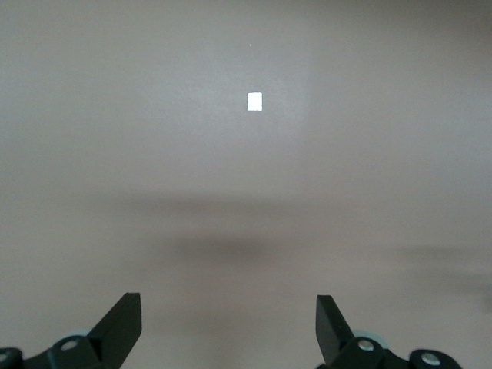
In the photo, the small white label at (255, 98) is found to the right of the gripper.
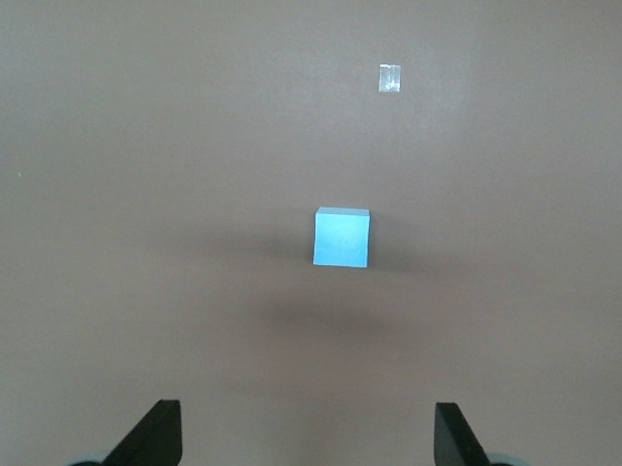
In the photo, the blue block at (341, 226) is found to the right of the gripper.
